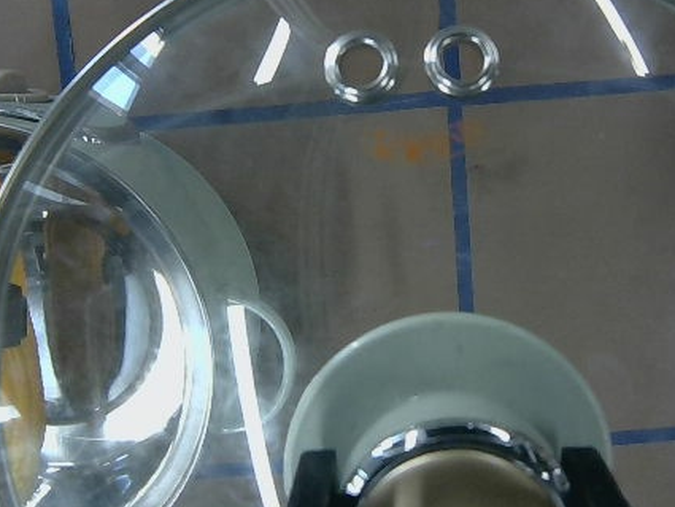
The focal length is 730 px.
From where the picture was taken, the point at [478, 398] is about fifteen centimetres away.
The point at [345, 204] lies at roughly forty centimetres from the camera.
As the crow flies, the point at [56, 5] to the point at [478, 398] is forty-two centimetres.
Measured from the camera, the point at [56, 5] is forty-seven centimetres away.
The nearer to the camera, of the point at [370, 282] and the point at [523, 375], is the point at [523, 375].
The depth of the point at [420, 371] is fifteen centimetres.
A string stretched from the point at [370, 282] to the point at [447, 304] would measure six centimetres.
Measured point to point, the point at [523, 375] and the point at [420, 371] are two centimetres apart.
